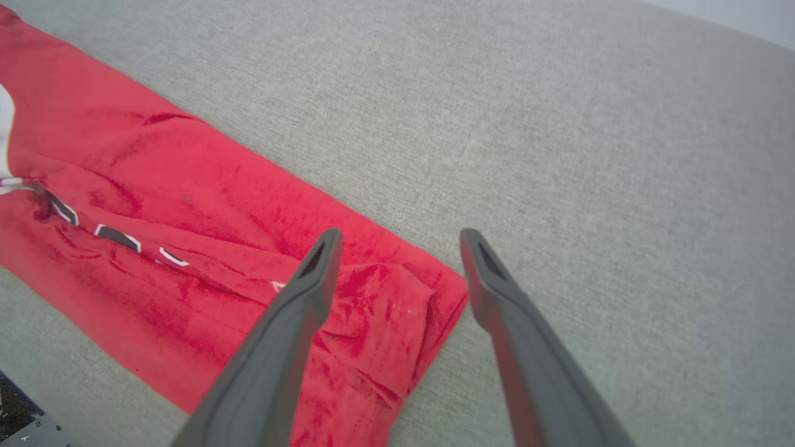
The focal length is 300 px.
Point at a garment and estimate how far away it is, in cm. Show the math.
Location: (186, 248)
Opposite edges: (114, 359), (240, 145)
Size in the image = √((240 - 114)² + (359 - 145)²) = 248 px
Actual size ≈ 13.9 cm
Depth = focal length × actual size / size in the image = 300 × 13.9 / 248 = 16.8 cm
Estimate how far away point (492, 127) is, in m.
0.20
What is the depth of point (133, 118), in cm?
20.8
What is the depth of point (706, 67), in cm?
22.5
